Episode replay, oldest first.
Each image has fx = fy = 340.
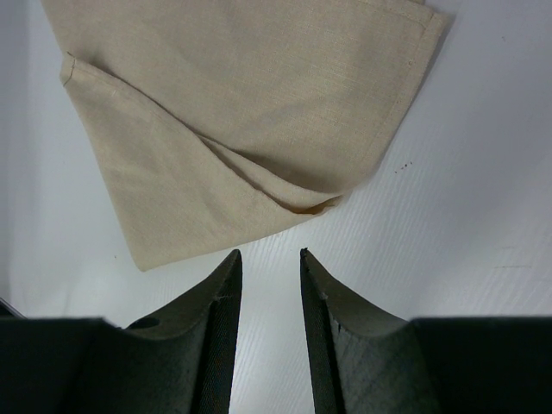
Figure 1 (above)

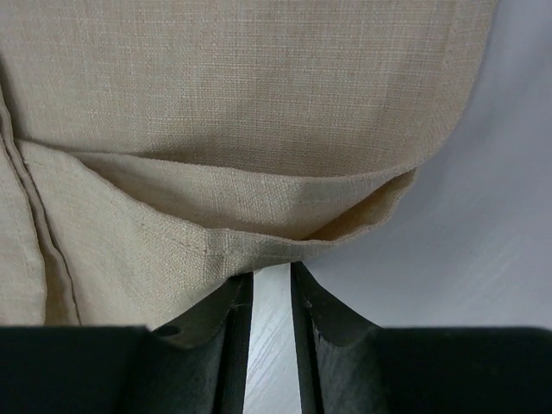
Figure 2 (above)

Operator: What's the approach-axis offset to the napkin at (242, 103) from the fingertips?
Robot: 1.4 in.
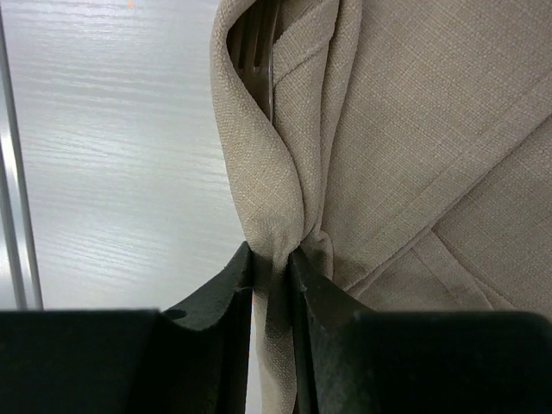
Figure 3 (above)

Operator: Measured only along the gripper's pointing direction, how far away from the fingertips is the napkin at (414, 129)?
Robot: 0.7 in.
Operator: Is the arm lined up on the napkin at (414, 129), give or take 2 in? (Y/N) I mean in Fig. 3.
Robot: N.
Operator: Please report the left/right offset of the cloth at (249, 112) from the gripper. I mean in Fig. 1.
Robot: Left by 0.7 in.
